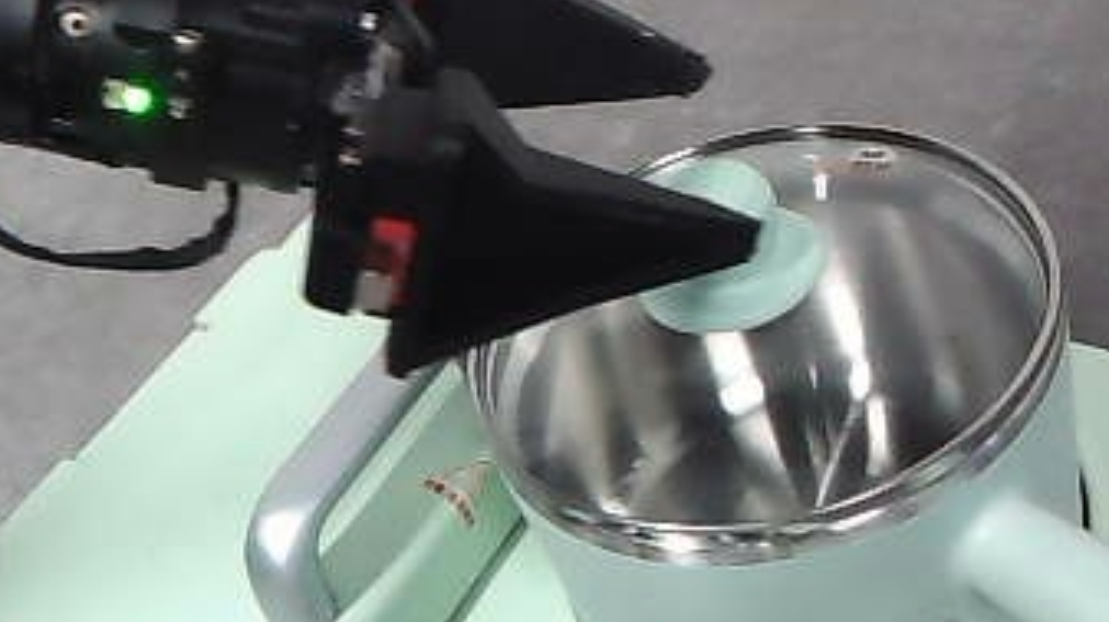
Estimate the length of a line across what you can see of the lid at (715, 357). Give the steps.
Real size ≈ 15.3 cm
Edges: (489, 429), (1054, 251)
Apparent size = sqrt((1054 - 489)^2 + (429 - 251)^2) = 592 px
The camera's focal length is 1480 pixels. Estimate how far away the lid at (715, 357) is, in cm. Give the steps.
Depth = focal length * real size / apparent size = 1480 * 15.3 / 592 = 38.2 cm
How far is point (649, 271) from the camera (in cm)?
34.4
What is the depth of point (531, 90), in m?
0.396
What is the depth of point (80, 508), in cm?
53.0
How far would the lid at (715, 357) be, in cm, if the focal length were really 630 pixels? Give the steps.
Depth = focal length * real size / apparent size = 630 * 15.3 / 592 = 16.3 cm
